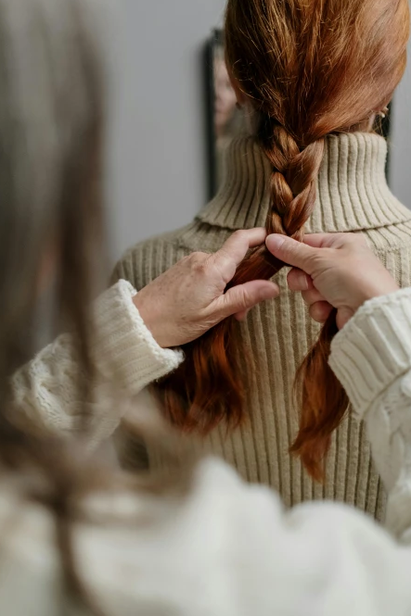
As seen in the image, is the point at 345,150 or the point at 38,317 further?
the point at 345,150

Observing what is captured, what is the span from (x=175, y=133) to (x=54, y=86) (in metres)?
1.12

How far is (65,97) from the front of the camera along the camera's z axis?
28 cm

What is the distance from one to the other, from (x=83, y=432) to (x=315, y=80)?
0.46 meters

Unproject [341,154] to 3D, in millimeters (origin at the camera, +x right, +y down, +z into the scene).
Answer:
(160, -181, 627)

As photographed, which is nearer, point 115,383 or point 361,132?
point 115,383

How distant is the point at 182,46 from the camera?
1283 mm

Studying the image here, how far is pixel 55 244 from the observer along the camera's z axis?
0.98ft

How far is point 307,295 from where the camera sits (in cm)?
60

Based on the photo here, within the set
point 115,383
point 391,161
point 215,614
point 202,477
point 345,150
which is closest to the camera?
point 215,614

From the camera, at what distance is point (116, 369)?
410mm

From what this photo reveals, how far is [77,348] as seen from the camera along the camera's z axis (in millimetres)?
338

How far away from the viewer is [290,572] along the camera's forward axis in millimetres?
282

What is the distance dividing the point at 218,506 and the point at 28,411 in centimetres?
34

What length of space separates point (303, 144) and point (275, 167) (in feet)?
0.14

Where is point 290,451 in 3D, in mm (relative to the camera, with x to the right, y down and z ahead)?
(110, 184, 692)

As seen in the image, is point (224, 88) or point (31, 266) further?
point (224, 88)

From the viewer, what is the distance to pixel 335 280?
54cm

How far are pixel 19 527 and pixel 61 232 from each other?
156 millimetres

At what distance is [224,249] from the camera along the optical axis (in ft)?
2.01

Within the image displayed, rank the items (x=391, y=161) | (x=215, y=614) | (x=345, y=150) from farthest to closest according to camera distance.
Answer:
(x=391, y=161), (x=345, y=150), (x=215, y=614)

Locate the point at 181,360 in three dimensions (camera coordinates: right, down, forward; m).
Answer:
(-0.03, 0.06, 0.64)

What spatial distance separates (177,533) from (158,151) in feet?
3.92
